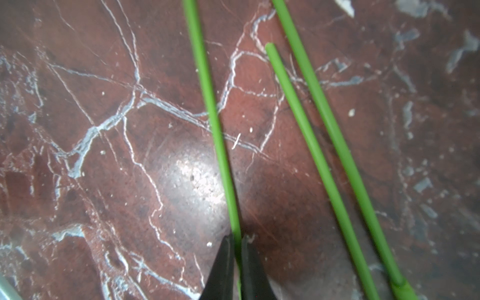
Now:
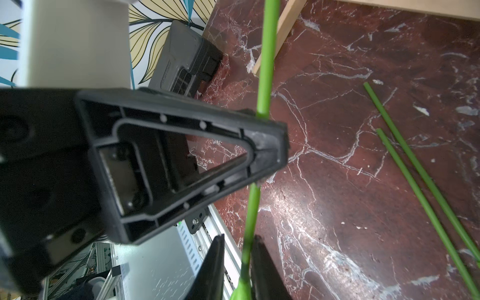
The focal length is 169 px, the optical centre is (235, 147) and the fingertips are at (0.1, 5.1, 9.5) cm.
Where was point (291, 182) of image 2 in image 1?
[117, 174]
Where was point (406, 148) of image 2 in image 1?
[315, 88]
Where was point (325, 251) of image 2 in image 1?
[182, 297]
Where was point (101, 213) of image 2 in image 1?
out of view
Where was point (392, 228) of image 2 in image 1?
[284, 243]
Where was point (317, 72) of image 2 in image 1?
out of view
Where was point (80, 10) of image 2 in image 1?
out of view
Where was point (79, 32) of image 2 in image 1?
out of view
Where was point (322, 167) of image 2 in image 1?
[172, 137]
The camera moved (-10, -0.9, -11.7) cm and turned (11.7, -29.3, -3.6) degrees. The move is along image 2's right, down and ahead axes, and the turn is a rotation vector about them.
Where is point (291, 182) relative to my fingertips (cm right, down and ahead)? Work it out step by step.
In image 1: (117, 174)
Lens distortion: small
Without the rotation = (117, 174) rotated by (-11.7, 29.3, 3.6) degrees = (214, 199)
Parallax in x = 214 - 291 = -77 px
Pixels from centre = 214 - 235 = -21 px
Depth = (focal length · move right - pixels from centre · move ahead) / parallax = (169 · (-10) - (-21) · (-11.7)) / (-77) = (-1690 - 245.7) / (-77) = -1935.7 / (-77) = 25.1 cm
Right of the camera ≈ 8.4 cm
Down from the camera ≈ 4.9 cm
From the fingertips = (right, down, depth) - fingertips = (8.4, 4.9, 25.1) - (0.1, 5.1, 9.5) = (8.3, -0.2, 15.6) cm
If I closed now, would that point be between the fingertips? no
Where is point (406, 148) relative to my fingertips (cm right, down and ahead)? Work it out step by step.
In image 1: (315, 88)
Lens distortion: small
Without the rotation = (315, 88) rotated by (-11.7, 29.3, 3.6) degrees = (466, 115)
Parallax in x = 466 - 406 = 60 px
Pixels from centre = 466 - 235 = 231 px
Depth = (focal length · move right - pixels from centre · move ahead) / parallax = (169 · (-10) - 231 · (-11.7)) / 60 = (-1690 - (-2702.7)) / 60 = 1012.7 / 60 = 16.9 cm
Right of the camera = (x - centre x) · depth / focal length = (406 - 235) · 16.9 / 169 = 17.1 cm
Down from the camera = (y - centre y) · depth / focal length = (148 - 147) · 16.9 / 169 = 0.1 cm
From the fingertips = (right, down, depth) - fingertips = (17.1, 0.1, 16.9) - (0.1, 5.1, 9.5) = (17.0, -5.0, 7.4) cm
If I closed now, would that point be between the fingertips? no
